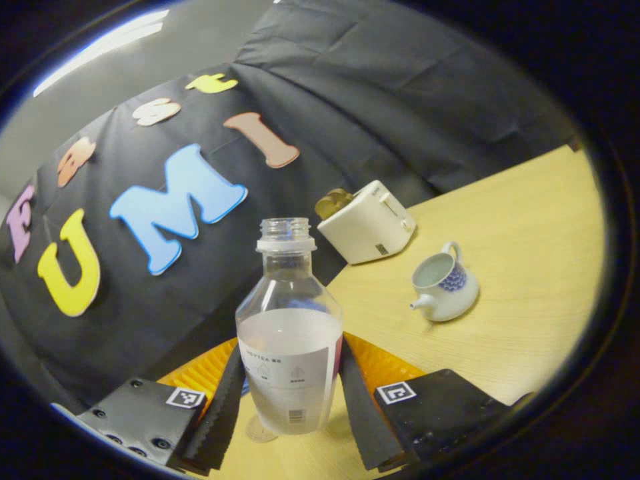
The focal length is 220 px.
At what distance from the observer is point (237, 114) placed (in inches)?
25.59

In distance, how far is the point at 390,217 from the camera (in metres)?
0.443

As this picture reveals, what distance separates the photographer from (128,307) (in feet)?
1.238

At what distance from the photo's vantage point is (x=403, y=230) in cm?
45.0

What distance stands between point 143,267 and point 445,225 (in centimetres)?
74.7

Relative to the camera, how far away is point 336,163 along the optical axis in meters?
0.737

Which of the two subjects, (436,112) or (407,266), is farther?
(436,112)

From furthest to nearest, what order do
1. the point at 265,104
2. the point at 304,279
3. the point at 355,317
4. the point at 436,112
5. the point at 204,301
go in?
the point at 265,104 → the point at 436,112 → the point at 204,301 → the point at 355,317 → the point at 304,279

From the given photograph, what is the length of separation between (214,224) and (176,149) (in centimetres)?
34.9

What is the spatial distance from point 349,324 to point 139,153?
86.6 cm

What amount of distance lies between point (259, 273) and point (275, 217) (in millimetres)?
190

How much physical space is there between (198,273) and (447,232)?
1.937 ft

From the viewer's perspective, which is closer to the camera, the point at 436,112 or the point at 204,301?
the point at 204,301

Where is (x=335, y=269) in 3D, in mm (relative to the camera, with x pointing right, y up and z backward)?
(47, -102, -643)

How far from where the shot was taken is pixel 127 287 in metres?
0.389

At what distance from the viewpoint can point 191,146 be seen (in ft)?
1.801

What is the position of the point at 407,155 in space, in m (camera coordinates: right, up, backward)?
(0.298, 0.309, -0.609)

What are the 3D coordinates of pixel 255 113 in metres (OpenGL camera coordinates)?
(-0.234, 0.582, -0.681)

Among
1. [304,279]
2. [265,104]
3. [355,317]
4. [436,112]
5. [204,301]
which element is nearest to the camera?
[304,279]

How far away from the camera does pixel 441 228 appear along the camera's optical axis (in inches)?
15.68

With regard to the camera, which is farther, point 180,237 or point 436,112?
point 436,112

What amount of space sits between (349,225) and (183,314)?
1.620ft

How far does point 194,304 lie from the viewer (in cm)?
46.0
